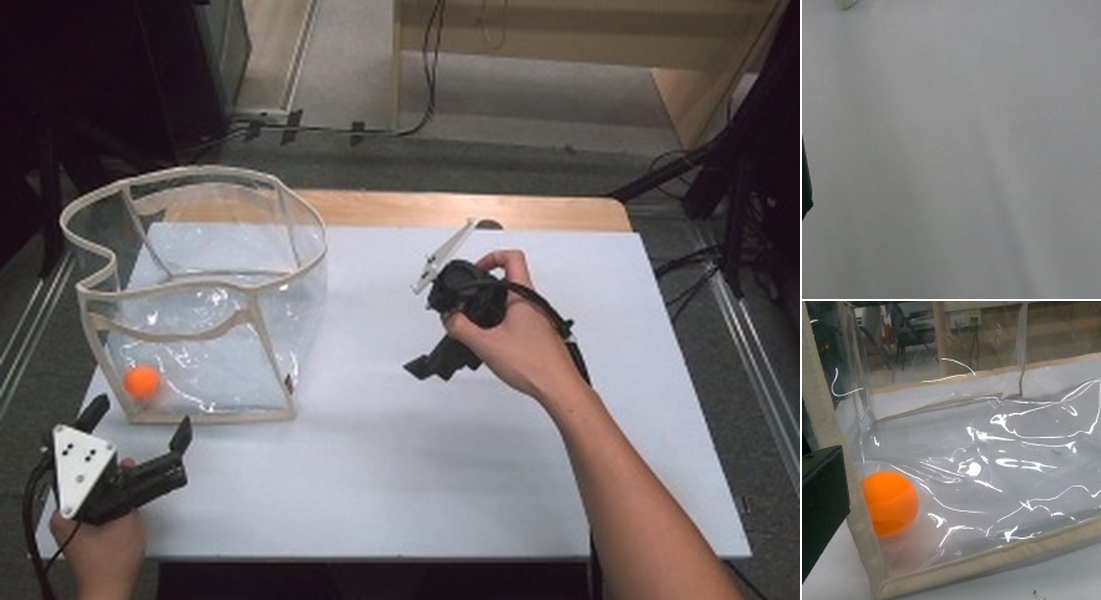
Estimate depth: pixel (1066, 74). Use millimetres. -> From the viewpoint of this photo, pixel (1066, 74) is 225 mm away.
Could you estimate how far pixel (834, 60) is from the camera in millimetres? -> From the viewpoint of this photo, pixel (834, 60) is 236 mm away.
What's the range from the camera to pixel (954, 25) in millimetres? -> The estimated depth of pixel (954, 25) from the camera is 236 mm.
Camera distance of pixel (825, 243) in millimetres? -> Pixel (825, 243) appears at a camera distance of 214 mm.
How far back from the lens is pixel (827, 93) in millimetres? -> The z-distance from the camera to pixel (827, 93) is 232 mm.
